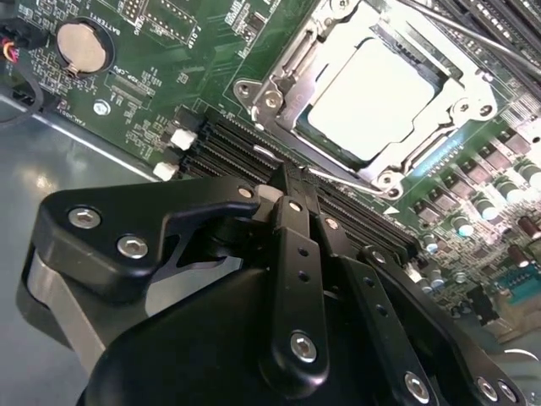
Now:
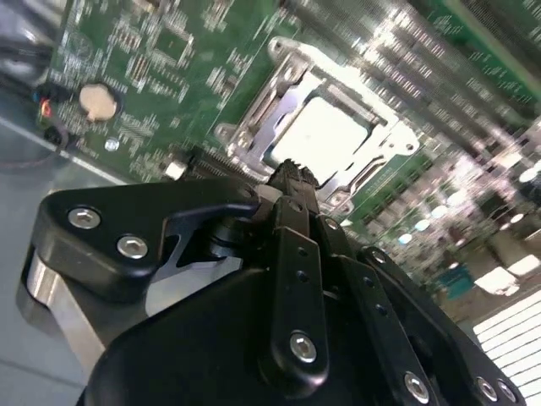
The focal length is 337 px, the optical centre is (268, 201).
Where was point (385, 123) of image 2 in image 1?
[458, 77]
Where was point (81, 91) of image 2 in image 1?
[59, 33]
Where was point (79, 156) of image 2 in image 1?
[61, 121]
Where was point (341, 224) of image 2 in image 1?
[384, 213]
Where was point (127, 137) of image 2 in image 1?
[121, 97]
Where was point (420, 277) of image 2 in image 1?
[475, 277]
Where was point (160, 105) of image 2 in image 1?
[163, 53]
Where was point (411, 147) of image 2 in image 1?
[489, 110]
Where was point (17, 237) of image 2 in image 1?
out of view
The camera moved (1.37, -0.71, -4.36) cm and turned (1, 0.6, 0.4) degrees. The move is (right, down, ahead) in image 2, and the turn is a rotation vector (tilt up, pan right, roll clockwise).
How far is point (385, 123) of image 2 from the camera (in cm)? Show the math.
Match in image 1: (458, 77)
Lens distortion: small
With the camera's turn undone = (458, 77) rotated by (-1, -0.6, -0.4) degrees = (451, 83)
Shift in x = 451 - 385 = 66 px
Pixels from centre = 451 - 268 = 183 px
Depth = (focal length × move right - pixels from centre × move ahead) / shift = (337 × 1.37 - 183 × (-4.36)) / 66 = (461.69 - (-797.88)) / 66 = 1259.57 / 66 = 19.1 cm
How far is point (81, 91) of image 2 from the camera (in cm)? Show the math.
Match in image 1: (59, 33)
Lens distortion: small
With the camera's turn undone = (59, 33) rotated by (-1, -0.6, -0.4) degrees = (55, 41)
Shift in y = 41 - 91 = -50 px
Pixels from centre = 41 - 201 = -160 px
Depth = (focal length × move down - pixels from centre × move ahead) / shift = (337 × (-0.71) - (-160) × (-4.36)) / (-50) = (-239.27 - 697.6) / (-50) = -936.87 / (-50) = 18.7 cm
